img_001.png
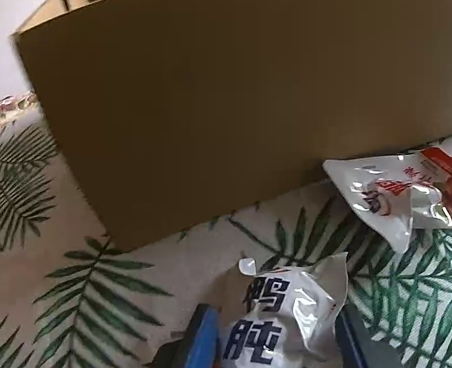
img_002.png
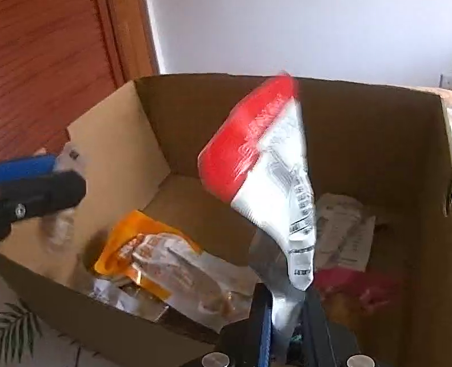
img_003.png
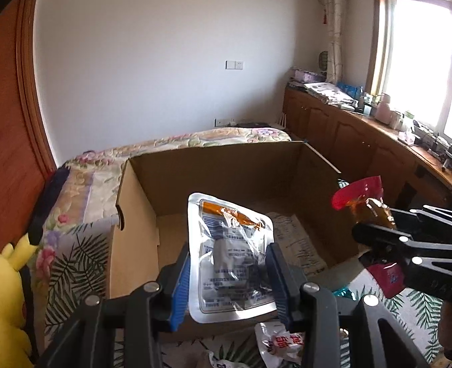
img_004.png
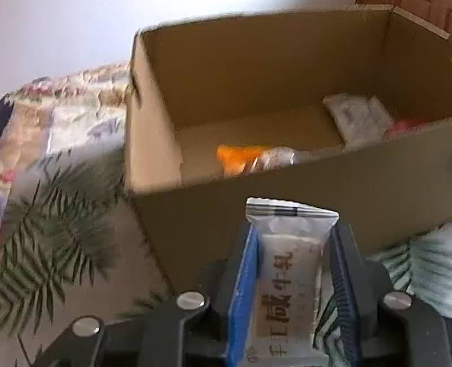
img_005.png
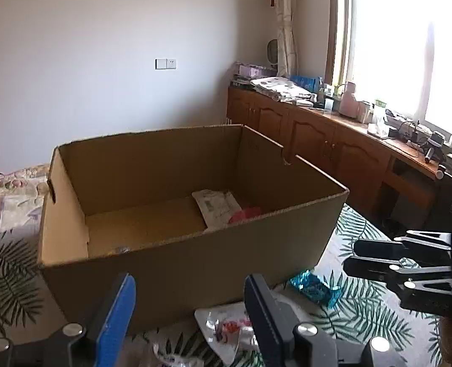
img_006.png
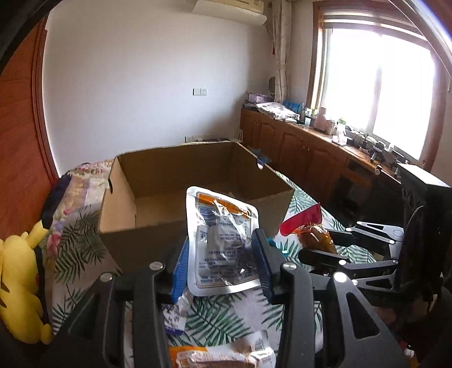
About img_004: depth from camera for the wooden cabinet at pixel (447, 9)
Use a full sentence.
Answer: From the lens, the wooden cabinet at pixel (447, 9) is about 126.7 centimeters away.
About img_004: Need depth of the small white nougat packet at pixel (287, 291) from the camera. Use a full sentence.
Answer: The small white nougat packet at pixel (287, 291) sits 11.7 centimeters from the camera.
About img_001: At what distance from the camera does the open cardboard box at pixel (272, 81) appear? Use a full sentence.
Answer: From the lens, the open cardboard box at pixel (272, 81) is about 13.3 centimeters away.
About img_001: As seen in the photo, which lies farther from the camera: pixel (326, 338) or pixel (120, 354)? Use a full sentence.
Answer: Looking at pixel (326, 338) and pixel (120, 354), the one further back is pixel (120, 354).
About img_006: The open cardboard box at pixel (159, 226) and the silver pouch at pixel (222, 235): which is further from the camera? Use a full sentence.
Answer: Of the two, the open cardboard box at pixel (159, 226) and the silver pouch at pixel (222, 235), the farther is the open cardboard box.
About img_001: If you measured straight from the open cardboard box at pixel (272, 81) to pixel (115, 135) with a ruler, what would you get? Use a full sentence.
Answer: In the real scene, the open cardboard box at pixel (272, 81) and pixel (115, 135) are separated by 6.6 centimeters, point to point.
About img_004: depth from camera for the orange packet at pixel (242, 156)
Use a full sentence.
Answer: The distance from the camera to the orange packet at pixel (242, 156) is 30.0 centimeters.
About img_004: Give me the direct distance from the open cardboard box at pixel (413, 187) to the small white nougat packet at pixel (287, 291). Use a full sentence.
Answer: Between the open cardboard box at pixel (413, 187) and the small white nougat packet at pixel (287, 291), the distance is 14.1 centimeters.
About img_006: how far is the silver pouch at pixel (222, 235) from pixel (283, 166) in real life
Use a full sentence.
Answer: Taking depth into account, pixel (283, 166) and the silver pouch at pixel (222, 235) are 176.1 centimeters apart.
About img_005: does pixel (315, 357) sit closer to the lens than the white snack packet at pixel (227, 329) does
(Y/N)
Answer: Y.
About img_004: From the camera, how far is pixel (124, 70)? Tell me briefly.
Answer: Measured from the camera, pixel (124, 70) is 116.5 centimeters away.
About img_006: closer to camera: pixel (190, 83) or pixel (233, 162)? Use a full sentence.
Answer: Between pixel (190, 83) and pixel (233, 162), the lens is nearest to pixel (233, 162).
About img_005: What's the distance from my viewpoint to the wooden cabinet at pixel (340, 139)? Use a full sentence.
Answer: The distance between the camera and the wooden cabinet at pixel (340, 139) comes out to 140.3 centimeters.
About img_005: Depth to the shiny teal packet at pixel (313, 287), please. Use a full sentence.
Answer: Relative to the camera, the shiny teal packet at pixel (313, 287) sits at a depth of 28.5 centimeters.
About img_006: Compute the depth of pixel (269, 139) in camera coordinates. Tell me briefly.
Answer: The distance between the lens and pixel (269, 139) is 185.3 centimeters.
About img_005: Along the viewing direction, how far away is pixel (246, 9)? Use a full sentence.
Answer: The estimated depth of pixel (246, 9) from the camera is 199.1 centimeters.
